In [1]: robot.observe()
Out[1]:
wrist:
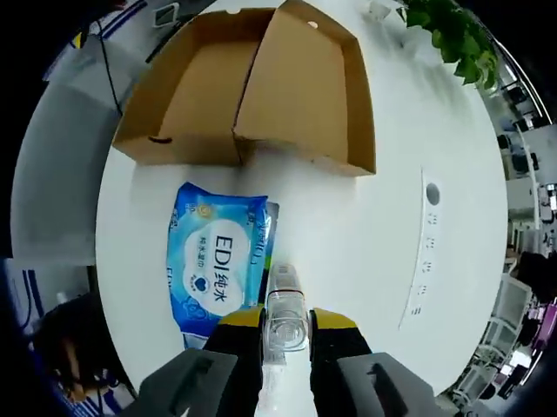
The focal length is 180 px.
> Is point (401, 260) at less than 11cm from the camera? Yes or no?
No.
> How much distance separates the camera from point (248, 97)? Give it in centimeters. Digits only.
13.5
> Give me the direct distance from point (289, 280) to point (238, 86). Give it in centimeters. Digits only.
27.6
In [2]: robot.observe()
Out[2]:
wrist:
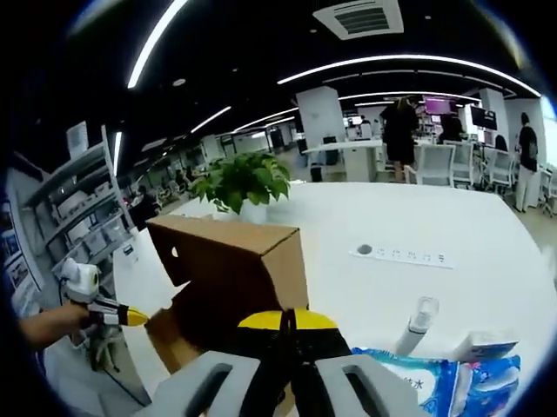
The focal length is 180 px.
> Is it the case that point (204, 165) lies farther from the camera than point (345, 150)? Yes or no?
Yes.
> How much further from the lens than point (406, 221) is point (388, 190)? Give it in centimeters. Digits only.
24.9
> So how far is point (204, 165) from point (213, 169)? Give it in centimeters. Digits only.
595.5
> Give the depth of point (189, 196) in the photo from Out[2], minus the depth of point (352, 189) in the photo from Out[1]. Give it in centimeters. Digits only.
488.3
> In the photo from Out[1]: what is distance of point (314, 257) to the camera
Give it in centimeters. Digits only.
22.9
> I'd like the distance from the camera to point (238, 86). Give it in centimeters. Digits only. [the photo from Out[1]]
21.7
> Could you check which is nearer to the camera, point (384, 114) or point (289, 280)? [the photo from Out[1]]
point (289, 280)
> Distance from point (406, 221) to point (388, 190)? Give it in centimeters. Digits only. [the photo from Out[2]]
30.2
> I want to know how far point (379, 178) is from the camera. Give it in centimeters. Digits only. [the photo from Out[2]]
304.9
